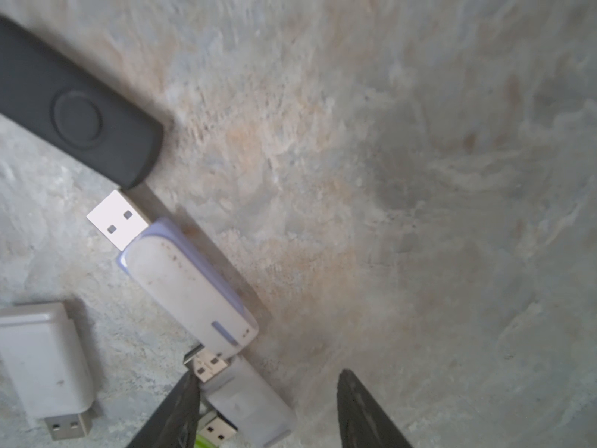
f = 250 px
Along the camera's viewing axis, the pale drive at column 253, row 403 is 4 inches out.
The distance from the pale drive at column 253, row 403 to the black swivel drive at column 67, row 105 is 4 inches.
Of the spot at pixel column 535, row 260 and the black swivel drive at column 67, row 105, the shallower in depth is the black swivel drive at column 67, row 105.
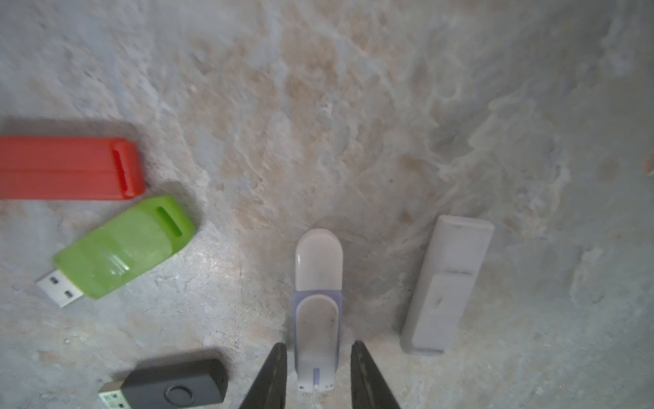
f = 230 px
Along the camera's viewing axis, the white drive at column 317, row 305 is 3 inches out.
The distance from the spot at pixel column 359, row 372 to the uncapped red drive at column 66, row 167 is 4 inches.
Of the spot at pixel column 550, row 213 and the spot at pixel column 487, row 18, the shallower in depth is the spot at pixel column 487, row 18.
